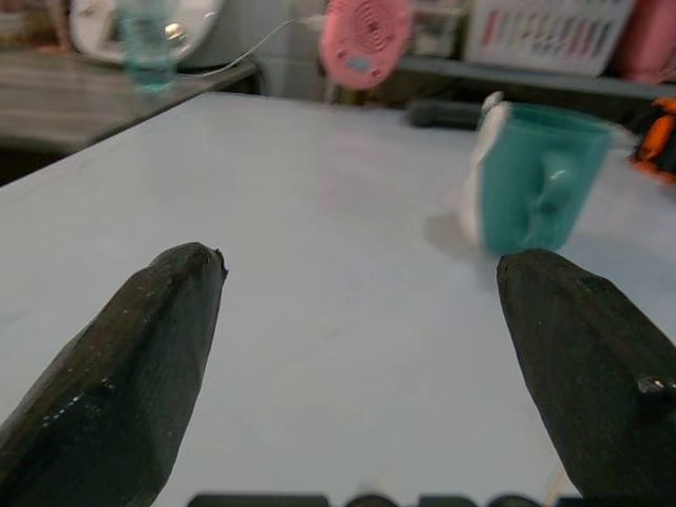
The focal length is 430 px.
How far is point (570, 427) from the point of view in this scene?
0.241ft

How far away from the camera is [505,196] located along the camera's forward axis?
10.75 inches

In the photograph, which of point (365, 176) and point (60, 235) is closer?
point (60, 235)

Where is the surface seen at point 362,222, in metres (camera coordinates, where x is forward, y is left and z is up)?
(0.338, -0.023, 0.019)

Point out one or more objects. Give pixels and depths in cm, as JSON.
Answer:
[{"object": "mug", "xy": [533, 174], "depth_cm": 25.7}]

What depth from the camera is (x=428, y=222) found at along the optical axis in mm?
348

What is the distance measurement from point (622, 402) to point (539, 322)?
24mm

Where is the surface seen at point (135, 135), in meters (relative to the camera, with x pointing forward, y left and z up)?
(0.488, 0.225, 0.126)

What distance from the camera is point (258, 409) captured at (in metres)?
0.18

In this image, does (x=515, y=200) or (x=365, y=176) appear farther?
(x=365, y=176)

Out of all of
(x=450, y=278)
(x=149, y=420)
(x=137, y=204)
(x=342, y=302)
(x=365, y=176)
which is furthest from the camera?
(x=365, y=176)

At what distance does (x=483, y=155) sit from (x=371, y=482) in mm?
211

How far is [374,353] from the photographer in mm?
213

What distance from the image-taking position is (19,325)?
0.21 m

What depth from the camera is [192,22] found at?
0.79 metres

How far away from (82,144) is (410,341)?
16.59 inches

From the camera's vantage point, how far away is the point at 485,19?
0.64m

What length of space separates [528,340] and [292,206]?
27.9 cm
